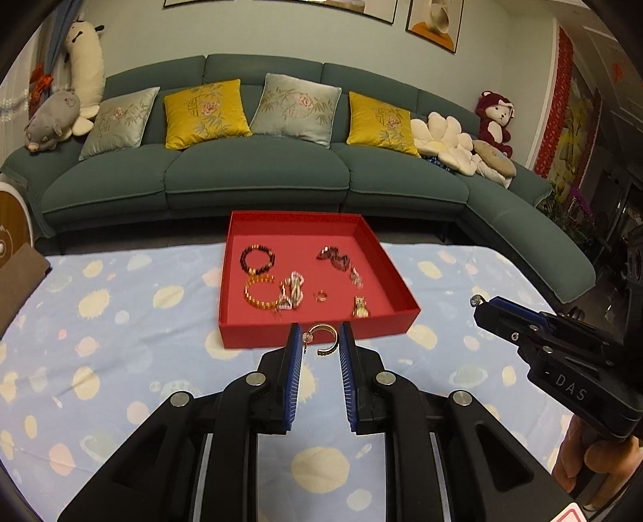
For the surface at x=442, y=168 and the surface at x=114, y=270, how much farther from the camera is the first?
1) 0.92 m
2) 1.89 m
1

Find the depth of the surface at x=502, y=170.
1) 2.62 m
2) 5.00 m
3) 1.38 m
3

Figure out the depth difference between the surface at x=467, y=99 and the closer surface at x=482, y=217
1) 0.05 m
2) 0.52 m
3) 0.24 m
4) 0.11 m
2

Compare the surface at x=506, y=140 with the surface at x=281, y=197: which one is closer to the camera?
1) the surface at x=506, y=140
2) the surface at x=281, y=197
2

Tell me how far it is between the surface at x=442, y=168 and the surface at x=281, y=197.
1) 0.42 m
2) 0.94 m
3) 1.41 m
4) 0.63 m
2

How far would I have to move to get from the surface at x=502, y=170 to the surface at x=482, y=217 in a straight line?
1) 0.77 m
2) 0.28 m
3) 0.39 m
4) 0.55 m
1

